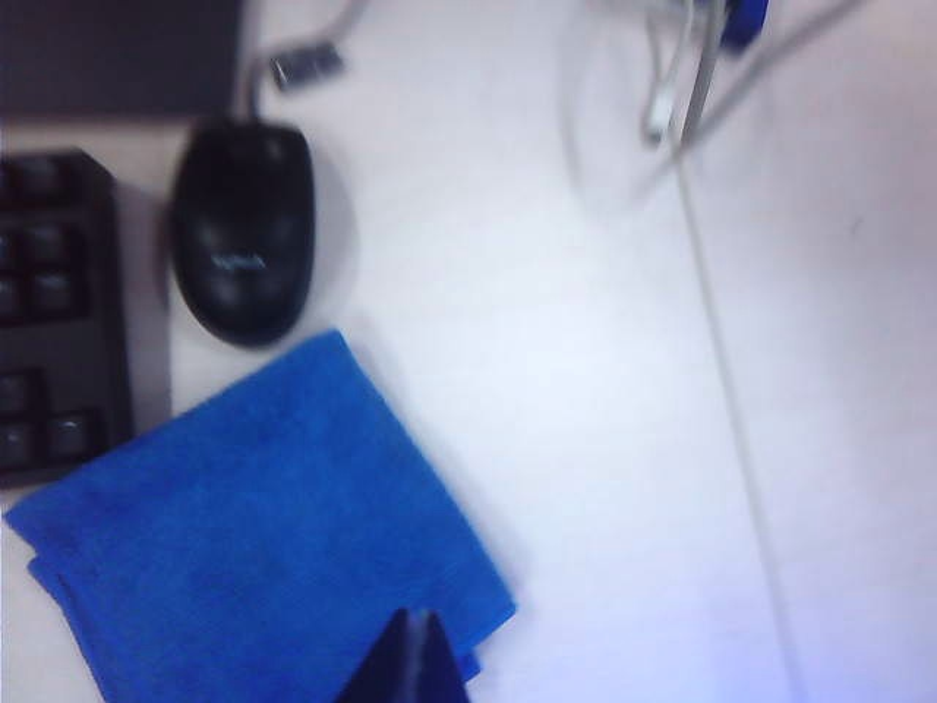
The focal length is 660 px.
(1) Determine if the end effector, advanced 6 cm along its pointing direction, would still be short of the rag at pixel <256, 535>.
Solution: yes
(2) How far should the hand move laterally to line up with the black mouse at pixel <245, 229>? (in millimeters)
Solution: left by 93 mm
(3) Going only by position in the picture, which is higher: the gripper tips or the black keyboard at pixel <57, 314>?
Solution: the black keyboard at pixel <57, 314>
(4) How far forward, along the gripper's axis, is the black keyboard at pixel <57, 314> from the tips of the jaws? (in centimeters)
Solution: about 17.3 cm
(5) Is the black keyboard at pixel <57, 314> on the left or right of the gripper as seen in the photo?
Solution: left
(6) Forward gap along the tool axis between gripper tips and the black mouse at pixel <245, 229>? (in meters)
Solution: about 0.209 m
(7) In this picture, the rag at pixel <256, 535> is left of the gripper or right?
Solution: left
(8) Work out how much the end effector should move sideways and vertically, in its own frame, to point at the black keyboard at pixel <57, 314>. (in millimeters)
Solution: left by 160 mm, down by 36 mm
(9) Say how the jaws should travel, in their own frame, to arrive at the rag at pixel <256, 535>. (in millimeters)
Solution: left by 84 mm, down by 119 mm, forward by 138 mm
